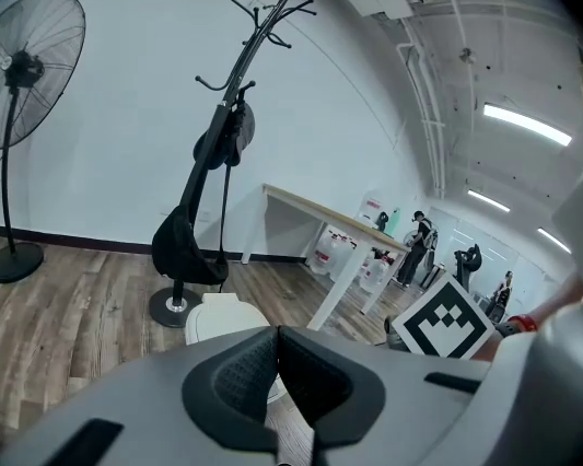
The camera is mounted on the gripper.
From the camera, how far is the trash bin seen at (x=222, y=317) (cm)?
39.7 centimetres
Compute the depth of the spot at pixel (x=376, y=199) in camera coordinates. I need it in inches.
98.7 inches
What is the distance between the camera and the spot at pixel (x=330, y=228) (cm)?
231.2 centimetres
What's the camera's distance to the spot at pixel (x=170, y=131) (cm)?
86.9 centimetres
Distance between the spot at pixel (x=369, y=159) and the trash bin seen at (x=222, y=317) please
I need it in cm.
264.3 centimetres
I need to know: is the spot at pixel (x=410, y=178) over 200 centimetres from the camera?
yep
